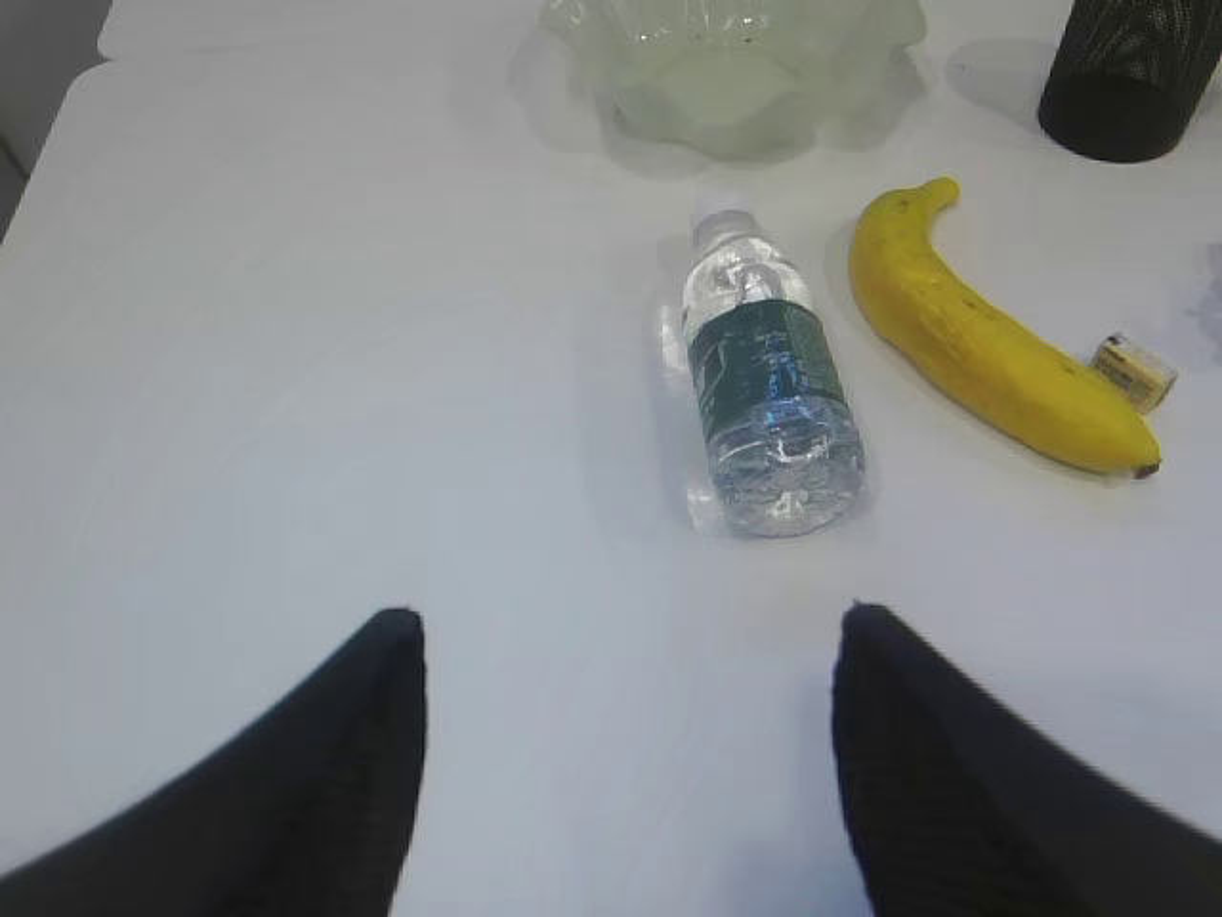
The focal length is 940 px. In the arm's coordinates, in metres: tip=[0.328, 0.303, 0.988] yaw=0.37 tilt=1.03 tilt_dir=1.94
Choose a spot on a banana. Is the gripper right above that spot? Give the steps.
Banana: at (1054, 402)
Where the gripper would land: below the image
Offset right in the image ≈ 0.175 m
Offset up in the image ≈ 0.196 m
Image right, in the arm's axes = (cos(yaw), sin(yaw)) = (cos(0.37), sin(0.37)) = (0.932, 0.362)
Image up, in the arm's axes = (-sin(yaw), cos(yaw)) = (-0.362, 0.932)
Move = offset right × image right + offset up × image up = 0.175 × (0.932, 0.362) + 0.196 × (-0.362, 0.932) = (0.092, 0.246) m
New position = tip + move = (0.328, 0.303) + (0.092, 0.246) = (0.420, 0.549) m
Distance to move = √(0.092² + 0.246²) = 0.263 m
Lined up (within 0.02 m)? 0.263 ≥ 0.02, so no
